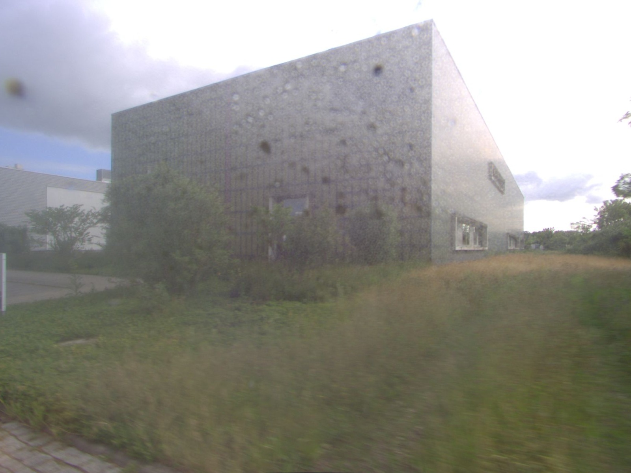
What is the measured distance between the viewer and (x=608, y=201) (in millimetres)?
60283

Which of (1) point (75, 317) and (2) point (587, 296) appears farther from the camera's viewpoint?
(2) point (587, 296)

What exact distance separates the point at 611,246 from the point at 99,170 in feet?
203

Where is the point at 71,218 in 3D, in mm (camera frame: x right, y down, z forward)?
(-14195, -1023, 22368)

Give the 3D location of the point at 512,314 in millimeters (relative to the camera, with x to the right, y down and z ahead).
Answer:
(3343, 1267, 6593)

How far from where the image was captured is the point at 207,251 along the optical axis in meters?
9.19

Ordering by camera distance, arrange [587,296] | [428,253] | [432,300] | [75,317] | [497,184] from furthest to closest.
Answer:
[497,184], [428,253], [587,296], [432,300], [75,317]

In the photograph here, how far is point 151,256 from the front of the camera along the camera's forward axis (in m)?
8.64

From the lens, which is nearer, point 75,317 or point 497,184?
point 75,317

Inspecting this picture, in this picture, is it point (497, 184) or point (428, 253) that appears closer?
point (428, 253)

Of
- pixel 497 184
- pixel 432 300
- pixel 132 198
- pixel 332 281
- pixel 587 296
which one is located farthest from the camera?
pixel 497 184

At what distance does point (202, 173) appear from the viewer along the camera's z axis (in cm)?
2319

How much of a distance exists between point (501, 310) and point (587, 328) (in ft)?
4.44

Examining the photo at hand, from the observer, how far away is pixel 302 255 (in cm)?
922

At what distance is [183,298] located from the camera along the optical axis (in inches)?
337

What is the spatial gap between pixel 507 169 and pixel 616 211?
26.9m

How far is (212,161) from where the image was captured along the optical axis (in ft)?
75.0

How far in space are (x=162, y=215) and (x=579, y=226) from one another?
71.6 metres

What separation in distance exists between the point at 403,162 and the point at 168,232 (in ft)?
36.0

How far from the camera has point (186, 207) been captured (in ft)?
28.4

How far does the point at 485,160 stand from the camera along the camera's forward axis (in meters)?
29.5

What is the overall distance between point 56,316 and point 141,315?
4.86 feet

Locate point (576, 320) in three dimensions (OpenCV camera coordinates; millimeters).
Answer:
(4395, 1365, 6574)
